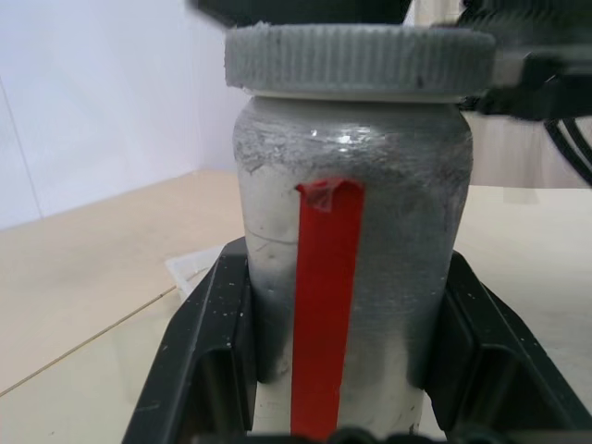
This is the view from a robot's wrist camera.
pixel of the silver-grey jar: 371,277
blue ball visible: No.
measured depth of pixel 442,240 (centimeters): 6.2
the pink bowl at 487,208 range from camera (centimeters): Not in this picture.
